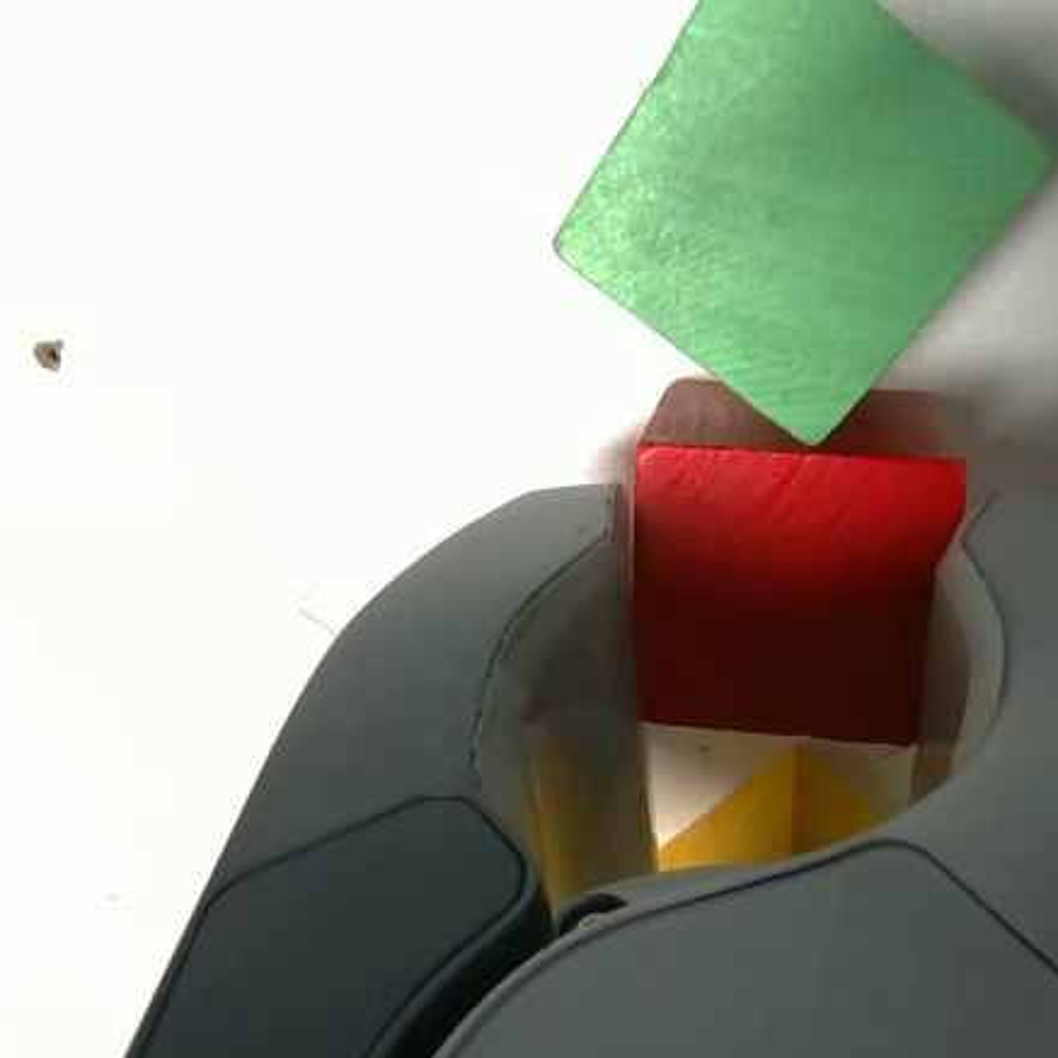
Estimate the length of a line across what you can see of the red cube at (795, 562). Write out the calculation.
Real span ~ 3.8 cm
Opposite edges: (786, 733), (802, 443)
Span in pixels = sqrt((802 - 786)**2 + (733 - 443)**2) = 290 px
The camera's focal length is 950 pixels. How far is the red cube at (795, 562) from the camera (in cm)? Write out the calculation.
Depth = focal length * real span / span in pixels = 950 * 3.8 / 290 = 12.4 cm
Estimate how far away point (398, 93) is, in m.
0.143
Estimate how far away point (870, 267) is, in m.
0.108
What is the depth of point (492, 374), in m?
0.157
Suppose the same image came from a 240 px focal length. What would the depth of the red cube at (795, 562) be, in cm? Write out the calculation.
Depth = focal length * real span / span in pixels = 240 * 3.8 / 290 = 3.1 cm
